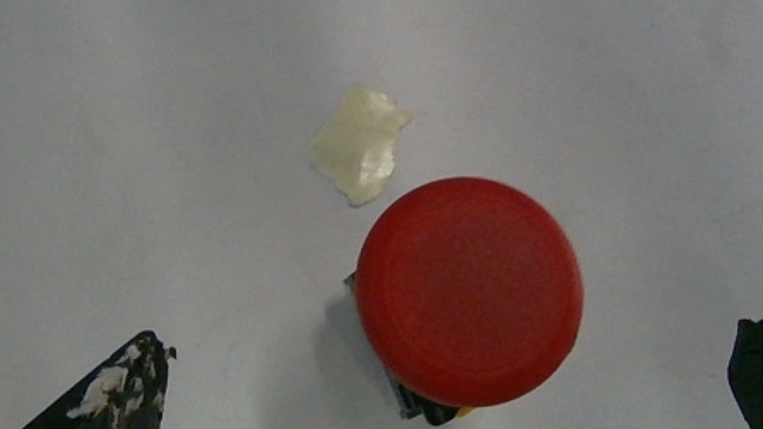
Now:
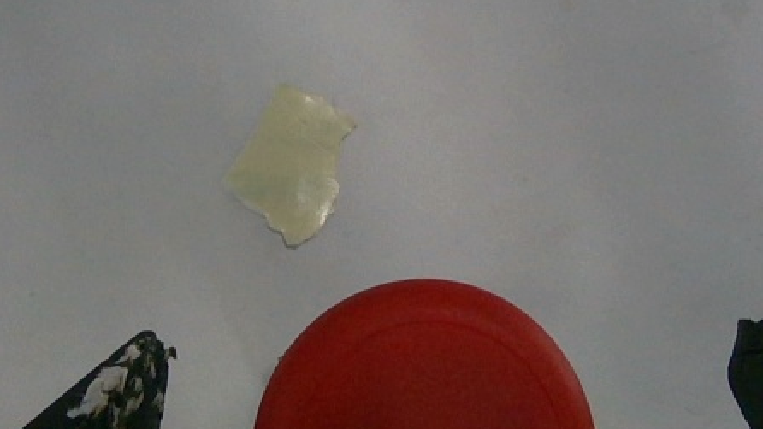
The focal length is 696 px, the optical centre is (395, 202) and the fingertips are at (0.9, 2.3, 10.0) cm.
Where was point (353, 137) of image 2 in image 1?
[408, 127]
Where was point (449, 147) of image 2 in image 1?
[483, 142]
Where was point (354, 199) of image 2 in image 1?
[406, 174]
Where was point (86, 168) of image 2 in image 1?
[200, 135]
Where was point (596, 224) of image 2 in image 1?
[595, 213]
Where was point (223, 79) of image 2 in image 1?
[310, 76]
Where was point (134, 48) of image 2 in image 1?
[243, 49]
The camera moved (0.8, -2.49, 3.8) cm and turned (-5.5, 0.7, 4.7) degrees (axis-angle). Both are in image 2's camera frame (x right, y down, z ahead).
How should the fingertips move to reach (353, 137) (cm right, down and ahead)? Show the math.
Match in image 1: (408, 127)
Lens distortion: small
With the camera's turn undone = (408, 127) rotated by (5.5, -0.7, -4.7) degrees = (391, 58)
Disparity in y = 58 - 137 = -79 px
Pixels from centre = 58 - 202 = -144 px
Depth = (focal length * move down - pixels from centre * move ahead) / disparity = (696 * (-2.49) - (-144) * 3.8) / (-79) = (-1733.04 - (-547.2)) / (-79) = -1185.84 / (-79) = 15.0 cm
Right of the camera = (x - centre x) * depth / focal length = (353 - 395) * 15.0 / 696 = -0.9 cm
Down from the camera = (y - centre y) * depth / focal length = (137 - 202) * 15.0 / 696 = -1.4 cm
From the fingertips = (right, down, depth) - fingertips = (-0.9, -1.4, 15.0) - (0.9, 2.3, 10.0) = (-1.8, -3.7, 5.0) cm
Is that point where the fingertips would close? no
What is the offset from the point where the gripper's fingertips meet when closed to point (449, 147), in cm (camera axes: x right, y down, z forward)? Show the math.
Match in image 1: (483, 142)
Lens distortion: small
With the camera's turn undone = (483, 142) rotated by (5.5, -0.7, -4.7) degrees = (467, 67)
Disparity in y = 67 - 147 = -80 px
Pixels from centre = 67 - 202 = -135 px
Depth = (focal length * move down - pixels from centre * move ahead) / disparity = (696 * (-2.49) - (-135) * 3.8) / (-80) = (-1733.04 - (-513)) / (-80) = -1220.04 / (-80) = 15.3 cm
Right of the camera = (x - centre x) * depth / focal length = (449 - 395) * 15.3 / 696 = 1.2 cm
Down from the camera = (y - centre y) * depth / focal length = (147 - 202) * 15.3 / 696 = -1.2 cm
From the fingertips = (right, down, depth) - fingertips = (1.2, -1.2, 15.3) - (0.9, 2.3, 10.0) = (0.3, -3.5, 5.3) cm
Is that point where the fingertips would close? no
